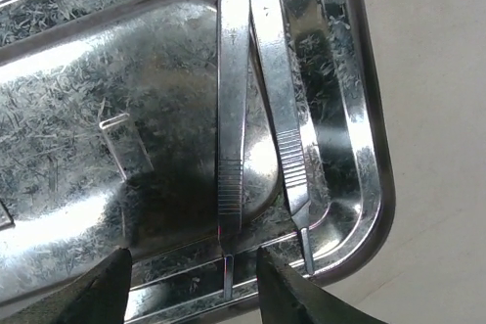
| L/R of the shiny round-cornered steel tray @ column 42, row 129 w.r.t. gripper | Left |
